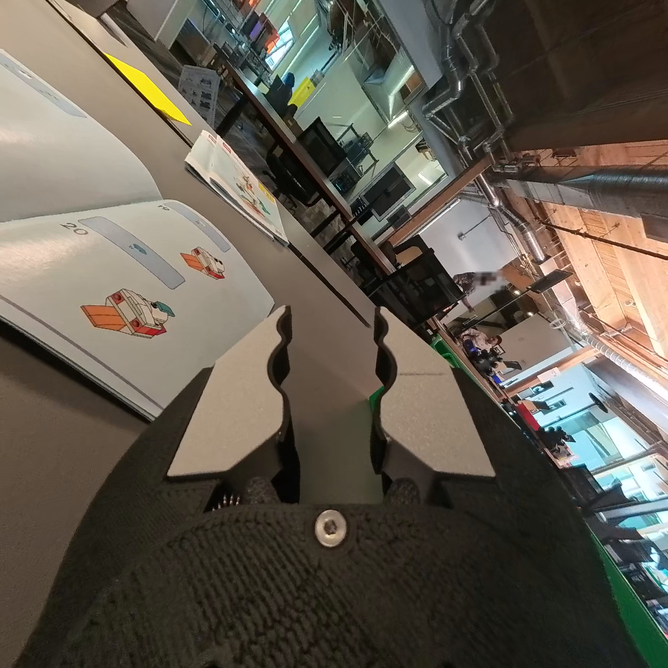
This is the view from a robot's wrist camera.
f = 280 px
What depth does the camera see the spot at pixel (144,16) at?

It's roughly 350.7 centimeters from the lens.

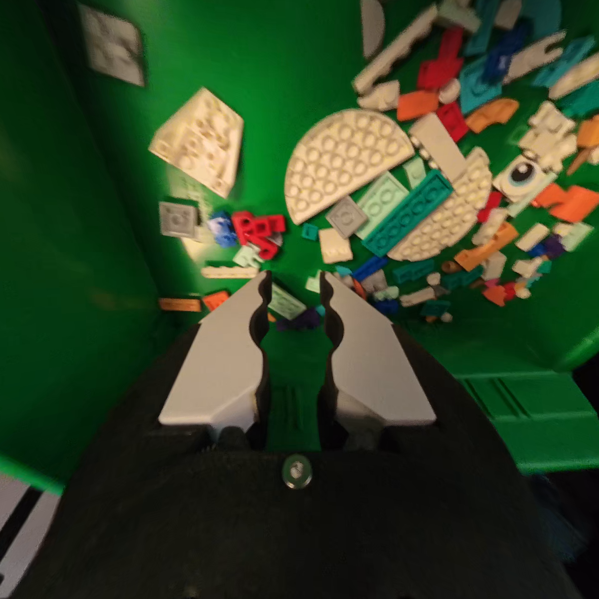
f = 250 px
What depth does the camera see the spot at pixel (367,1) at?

It's roughly 8.7 centimeters from the lens.

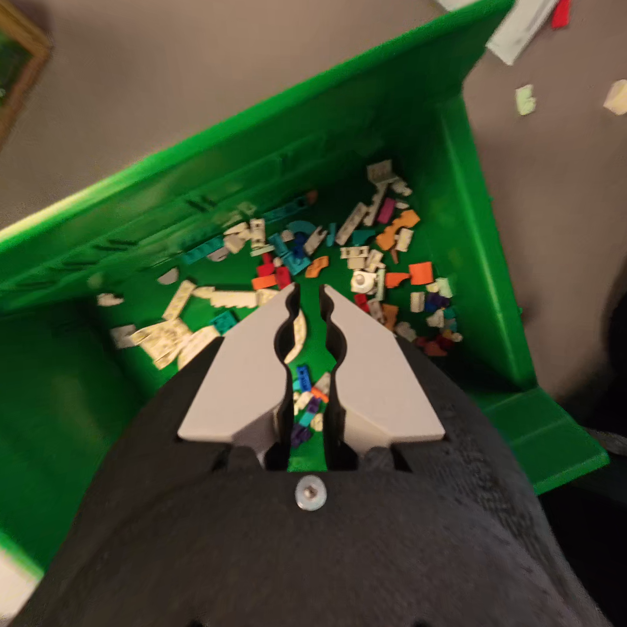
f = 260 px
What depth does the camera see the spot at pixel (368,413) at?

It's roughly 6.9 centimeters from the lens.

